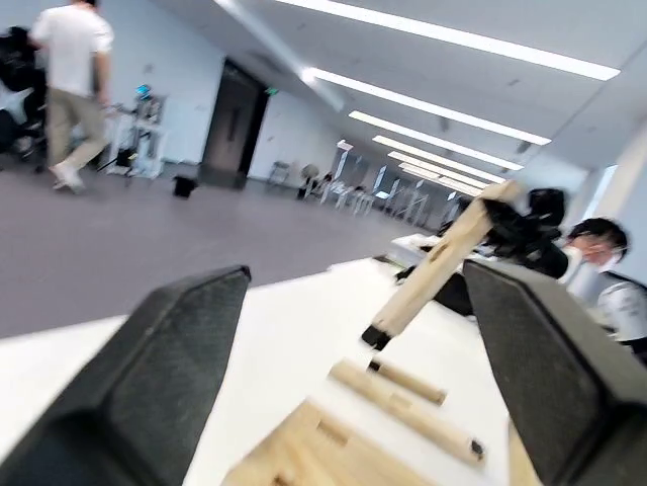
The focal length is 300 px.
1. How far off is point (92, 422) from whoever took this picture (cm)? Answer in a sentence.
As far as I can tell, point (92, 422) is 4.4cm from the camera.
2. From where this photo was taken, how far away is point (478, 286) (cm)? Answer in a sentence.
Along the camera's viewing axis, point (478, 286) is 9.1cm out.
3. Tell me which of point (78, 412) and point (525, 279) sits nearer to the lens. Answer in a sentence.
In this photo, of point (78, 412) and point (525, 279), the one closer to the camera is point (78, 412).
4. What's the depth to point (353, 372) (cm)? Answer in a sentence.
The camera is separated from point (353, 372) by 42.3cm.
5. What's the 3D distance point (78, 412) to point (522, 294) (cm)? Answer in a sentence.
Between point (78, 412) and point (522, 294), the distance is 8.2cm.
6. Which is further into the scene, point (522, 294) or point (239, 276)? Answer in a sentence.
Between point (522, 294) and point (239, 276), the one lying at greater depth is point (239, 276).
